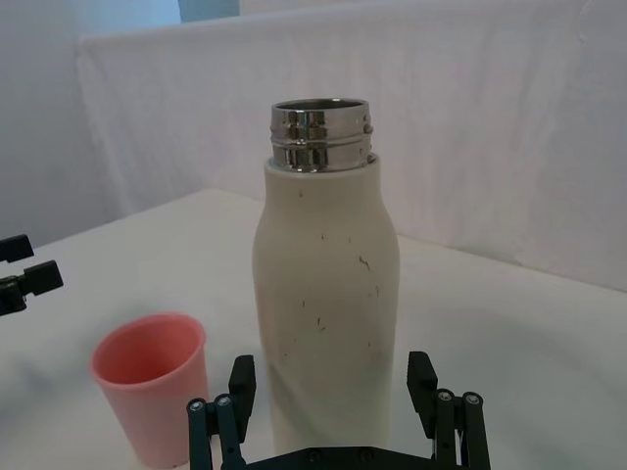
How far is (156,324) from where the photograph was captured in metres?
0.264

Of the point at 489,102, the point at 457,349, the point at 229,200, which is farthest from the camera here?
the point at 229,200

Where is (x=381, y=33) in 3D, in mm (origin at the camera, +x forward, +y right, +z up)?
(450, 76, 244)

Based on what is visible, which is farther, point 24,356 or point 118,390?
point 24,356

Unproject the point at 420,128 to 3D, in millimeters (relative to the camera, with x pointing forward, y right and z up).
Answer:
(467, 126, 137)

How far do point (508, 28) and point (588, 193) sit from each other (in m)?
0.182

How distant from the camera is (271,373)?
18.1 cm

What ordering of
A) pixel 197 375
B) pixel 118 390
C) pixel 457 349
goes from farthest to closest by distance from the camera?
pixel 457 349 > pixel 197 375 > pixel 118 390

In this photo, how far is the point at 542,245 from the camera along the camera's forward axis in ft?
1.429

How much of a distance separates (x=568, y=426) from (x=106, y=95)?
0.974 meters

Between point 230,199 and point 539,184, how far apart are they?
50.5cm

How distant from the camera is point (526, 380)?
305 millimetres

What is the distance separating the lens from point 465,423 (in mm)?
139

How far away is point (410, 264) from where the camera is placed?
0.479 m

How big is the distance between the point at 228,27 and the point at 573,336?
594 mm

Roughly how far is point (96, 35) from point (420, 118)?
728 millimetres

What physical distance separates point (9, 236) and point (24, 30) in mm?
419

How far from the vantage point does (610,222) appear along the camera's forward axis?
15.17 inches

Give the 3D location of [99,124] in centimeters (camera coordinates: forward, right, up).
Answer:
(91.4, -51.9, 27.8)

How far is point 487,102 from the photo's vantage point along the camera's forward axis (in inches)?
16.20

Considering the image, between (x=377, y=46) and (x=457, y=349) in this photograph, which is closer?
(x=457, y=349)

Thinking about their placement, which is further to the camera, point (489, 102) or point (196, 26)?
point (196, 26)

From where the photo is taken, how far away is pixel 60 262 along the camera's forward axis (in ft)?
1.711
